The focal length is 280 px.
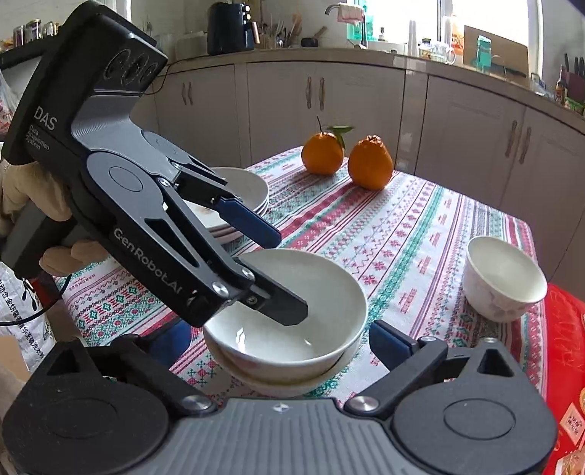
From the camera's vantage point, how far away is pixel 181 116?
62.41 inches

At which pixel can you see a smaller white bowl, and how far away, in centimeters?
(504, 280), 26.8 centimeters

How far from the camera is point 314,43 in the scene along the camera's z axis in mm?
1357

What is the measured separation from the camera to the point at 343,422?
0.157 feet

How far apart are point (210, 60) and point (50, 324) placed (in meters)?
1.425

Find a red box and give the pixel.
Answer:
(573, 360)

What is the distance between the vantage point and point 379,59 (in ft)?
2.829

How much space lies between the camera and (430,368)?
71mm

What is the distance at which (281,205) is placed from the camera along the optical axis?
0.426 m

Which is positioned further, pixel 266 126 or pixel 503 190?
pixel 266 126

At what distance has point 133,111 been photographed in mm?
1515

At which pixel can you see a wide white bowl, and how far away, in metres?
[322,311], 0.185 metres

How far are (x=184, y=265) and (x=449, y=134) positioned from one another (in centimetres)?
107.8

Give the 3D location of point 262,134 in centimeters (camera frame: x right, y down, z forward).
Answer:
(-14.5, -51.5, 134.6)

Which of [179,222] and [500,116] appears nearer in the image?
[179,222]

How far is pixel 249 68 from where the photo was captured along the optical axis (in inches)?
46.15

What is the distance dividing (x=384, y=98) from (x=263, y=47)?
30.29 inches

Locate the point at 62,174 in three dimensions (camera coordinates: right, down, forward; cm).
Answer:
(-9.8, -2.9, 9.1)

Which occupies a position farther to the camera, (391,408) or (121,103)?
(121,103)
